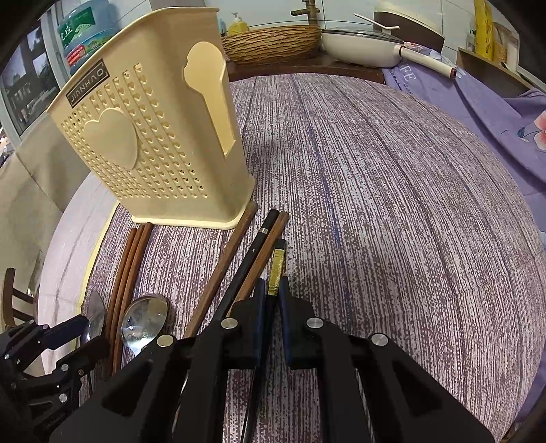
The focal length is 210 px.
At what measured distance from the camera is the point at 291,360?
6.5cm

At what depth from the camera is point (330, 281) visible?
0.126m

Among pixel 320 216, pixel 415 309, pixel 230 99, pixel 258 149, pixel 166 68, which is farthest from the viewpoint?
pixel 258 149

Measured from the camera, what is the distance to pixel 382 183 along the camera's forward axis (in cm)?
16.8

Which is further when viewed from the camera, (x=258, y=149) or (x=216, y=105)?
(x=258, y=149)

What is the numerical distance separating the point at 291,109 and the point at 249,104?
0.080 m

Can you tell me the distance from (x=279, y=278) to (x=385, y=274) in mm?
70

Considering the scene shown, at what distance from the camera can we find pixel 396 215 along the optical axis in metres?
0.146

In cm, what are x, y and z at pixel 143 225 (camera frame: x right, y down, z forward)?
(-12.6, -0.4, 17.7)

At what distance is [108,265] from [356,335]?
0.733ft

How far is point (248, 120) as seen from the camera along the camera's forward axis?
0.270 metres

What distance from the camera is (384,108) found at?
0.257m

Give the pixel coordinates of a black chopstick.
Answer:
(277,274)

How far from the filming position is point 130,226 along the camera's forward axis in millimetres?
186

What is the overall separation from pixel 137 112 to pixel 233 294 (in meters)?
0.122

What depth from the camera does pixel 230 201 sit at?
0.149 meters

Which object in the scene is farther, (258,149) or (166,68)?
(258,149)

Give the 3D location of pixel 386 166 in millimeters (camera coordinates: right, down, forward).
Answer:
(111, -62, 178)
